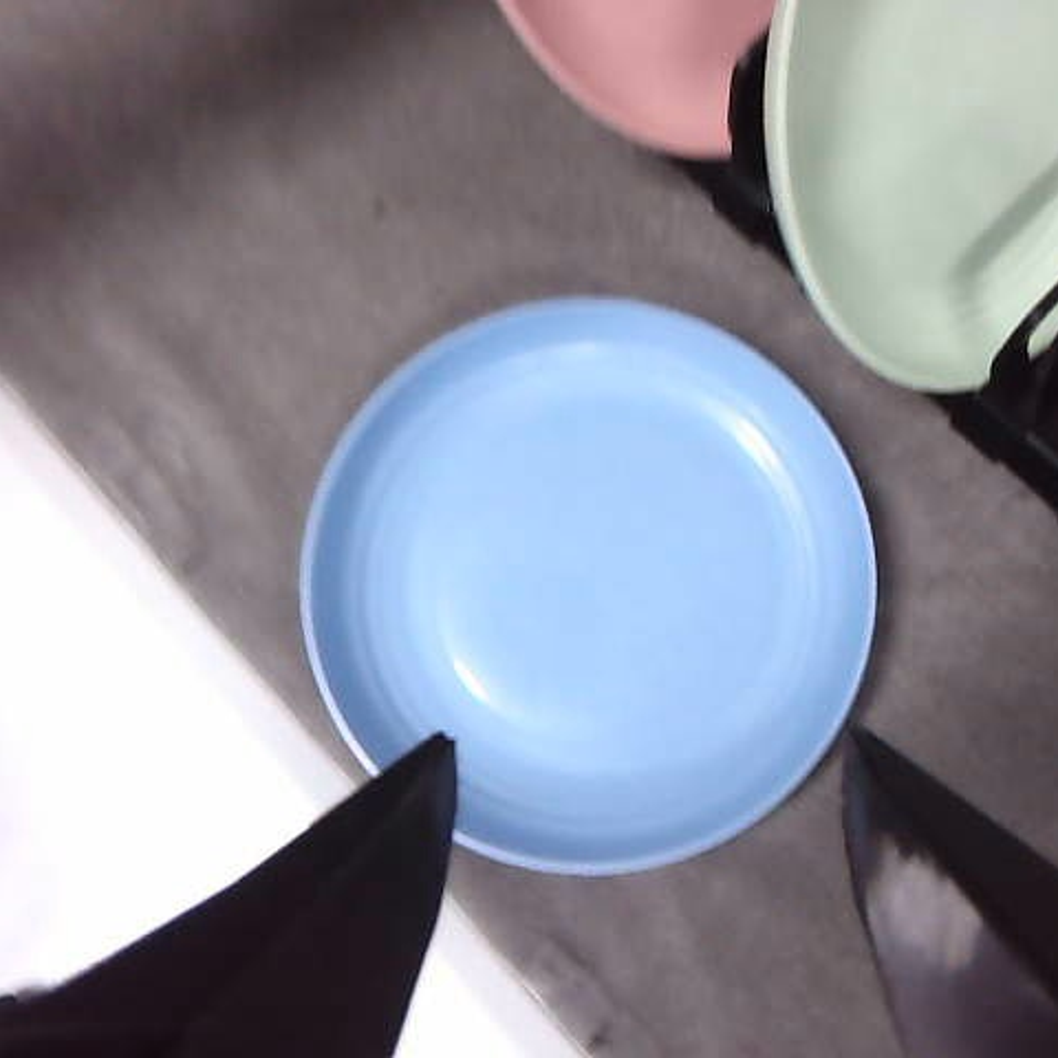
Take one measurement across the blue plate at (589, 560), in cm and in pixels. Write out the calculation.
Actual span ≈ 20.3 cm
Opposite edges: (369, 403), (814, 764)
Span in pixels = √((814 - 369)² + (764 - 403)²) = 573 px
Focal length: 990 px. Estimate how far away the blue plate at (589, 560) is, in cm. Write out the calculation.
Distance = focal length · actual span / span in pixels = 990 · 20.3 / 573 = 35.1 cm
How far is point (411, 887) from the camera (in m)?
0.103
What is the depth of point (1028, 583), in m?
0.376
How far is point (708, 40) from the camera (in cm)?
39.3
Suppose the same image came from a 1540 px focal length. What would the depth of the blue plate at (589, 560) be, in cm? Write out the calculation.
Distance = focal length · actual span / span in pixels = 1540 · 20.3 / 573 = 54.6 cm
